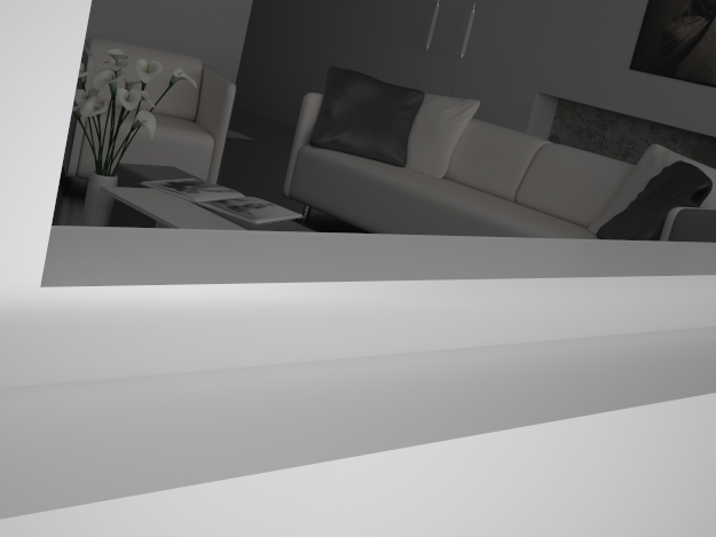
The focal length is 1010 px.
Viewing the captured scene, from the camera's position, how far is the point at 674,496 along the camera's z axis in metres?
2.03

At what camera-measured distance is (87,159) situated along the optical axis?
4.83m

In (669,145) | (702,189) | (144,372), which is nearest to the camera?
(144,372)

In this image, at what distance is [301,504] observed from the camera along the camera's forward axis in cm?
128

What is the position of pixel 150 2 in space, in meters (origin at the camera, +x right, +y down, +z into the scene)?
(-1.45, -1.87, 6.90)

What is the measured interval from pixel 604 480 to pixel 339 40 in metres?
7.44

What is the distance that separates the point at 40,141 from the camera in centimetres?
52

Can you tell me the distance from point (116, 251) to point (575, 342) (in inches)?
18.3

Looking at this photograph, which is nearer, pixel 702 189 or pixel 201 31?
pixel 702 189

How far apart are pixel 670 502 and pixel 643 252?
1.04 m

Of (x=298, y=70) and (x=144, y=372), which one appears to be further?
(x=298, y=70)

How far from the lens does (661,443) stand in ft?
6.29

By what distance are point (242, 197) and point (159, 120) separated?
4.44 ft

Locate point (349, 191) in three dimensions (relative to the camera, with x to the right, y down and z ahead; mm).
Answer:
(-43, -403, 5281)

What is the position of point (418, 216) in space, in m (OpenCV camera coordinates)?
(0.29, -0.25, 4.98)

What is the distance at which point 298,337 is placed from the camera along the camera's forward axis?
27.8 inches

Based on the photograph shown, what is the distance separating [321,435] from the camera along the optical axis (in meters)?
0.60

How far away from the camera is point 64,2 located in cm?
50

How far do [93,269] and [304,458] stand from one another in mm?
171

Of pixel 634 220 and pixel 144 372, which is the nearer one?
pixel 144 372

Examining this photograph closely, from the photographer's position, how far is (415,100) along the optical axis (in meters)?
5.63

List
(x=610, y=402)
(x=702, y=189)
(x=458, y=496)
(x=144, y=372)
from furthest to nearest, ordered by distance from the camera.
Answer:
(x=702, y=189)
(x=458, y=496)
(x=610, y=402)
(x=144, y=372)

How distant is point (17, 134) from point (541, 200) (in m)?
4.79
